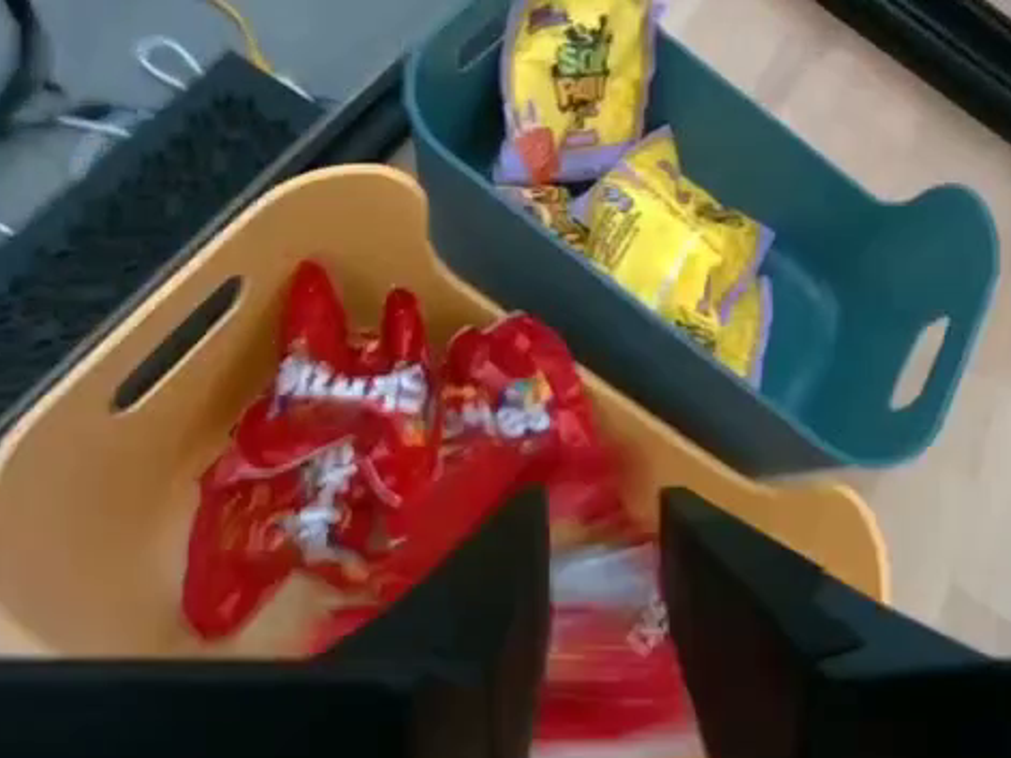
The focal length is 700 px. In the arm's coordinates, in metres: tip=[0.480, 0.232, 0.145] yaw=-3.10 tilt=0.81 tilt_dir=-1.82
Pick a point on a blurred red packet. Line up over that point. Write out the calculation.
Blurred red packet: pixel (597, 613)
Spot straight below the gripper: (470, 614)
Gap right in the image ≈ 0.035 m
Gap up in the image ≈ -0.001 m
Image right, in the arm's axes = (cos(yaw), sin(yaw)) = (cos(-3.10), sin(-3.10)) = (-0.999, -0.042)
Image up, in the arm's axes = (-sin(yaw), cos(yaw)) = (0.042, -0.999)
Move = gap right · image right + gap up · image up = 0.035 · (-0.999, -0.042) + (-0.001) · (0.042, -0.999) = (-0.035, 0.000) m
Goal = tip + move = (0.480, 0.232) + (-0.035, 0.000) = (0.445, 0.232) m
Length of the move = √((-0.035)² + 0.000²) = 0.035 m
Lined up before moving (within 0.02 m)? 0.035 ≥ 0.02, so no
